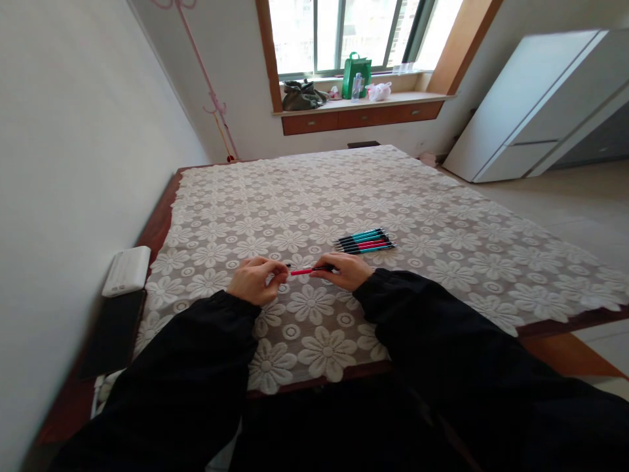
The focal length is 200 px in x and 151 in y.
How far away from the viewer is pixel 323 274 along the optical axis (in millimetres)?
371

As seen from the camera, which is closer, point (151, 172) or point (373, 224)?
point (373, 224)

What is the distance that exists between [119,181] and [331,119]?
5.450 feet

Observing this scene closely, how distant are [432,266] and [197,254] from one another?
0.526 metres

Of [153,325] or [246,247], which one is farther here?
[246,247]

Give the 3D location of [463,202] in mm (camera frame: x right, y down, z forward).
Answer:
(423, -125, 609)

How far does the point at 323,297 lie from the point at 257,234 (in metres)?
0.266

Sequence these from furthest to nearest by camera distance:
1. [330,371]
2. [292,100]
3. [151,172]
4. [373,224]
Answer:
[292,100]
[151,172]
[373,224]
[330,371]

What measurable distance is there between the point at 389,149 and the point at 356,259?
828 millimetres

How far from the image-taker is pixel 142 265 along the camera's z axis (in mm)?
427

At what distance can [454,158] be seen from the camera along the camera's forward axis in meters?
2.027

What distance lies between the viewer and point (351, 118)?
1.680 metres

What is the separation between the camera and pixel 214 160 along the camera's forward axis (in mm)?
1575

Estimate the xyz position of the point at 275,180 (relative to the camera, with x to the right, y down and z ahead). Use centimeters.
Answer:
(-14.2, -26.8, 72.8)

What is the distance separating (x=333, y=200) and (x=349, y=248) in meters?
0.240

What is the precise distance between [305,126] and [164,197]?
1.475m

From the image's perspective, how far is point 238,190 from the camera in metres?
0.679

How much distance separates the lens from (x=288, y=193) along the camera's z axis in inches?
25.68

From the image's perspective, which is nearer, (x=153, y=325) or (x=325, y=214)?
(x=153, y=325)

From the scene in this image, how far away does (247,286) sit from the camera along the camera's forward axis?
1.074 feet

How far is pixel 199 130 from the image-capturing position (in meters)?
1.366

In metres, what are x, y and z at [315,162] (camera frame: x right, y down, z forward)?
(0.001, -0.397, 0.834)

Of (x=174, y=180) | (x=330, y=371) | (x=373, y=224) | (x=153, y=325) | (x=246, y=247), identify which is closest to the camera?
(x=330, y=371)
